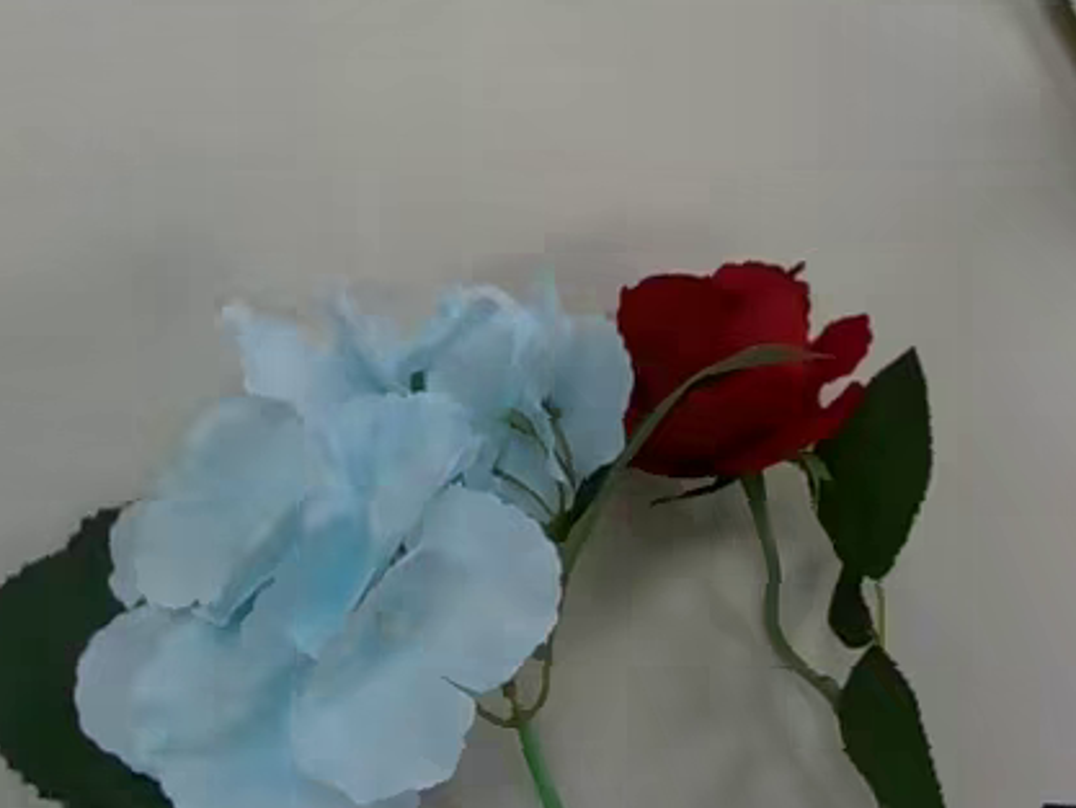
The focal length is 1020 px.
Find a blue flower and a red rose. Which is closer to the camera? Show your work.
Blue flower: at (321, 602), depth ~ 21.0 cm
Red rose: at (669, 331), depth ~ 30.5 cm
Compare the depths: 21.0 < 30.5
Closer to the camera: blue flower
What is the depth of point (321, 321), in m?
0.303
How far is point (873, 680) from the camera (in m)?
0.300
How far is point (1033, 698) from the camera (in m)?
0.398
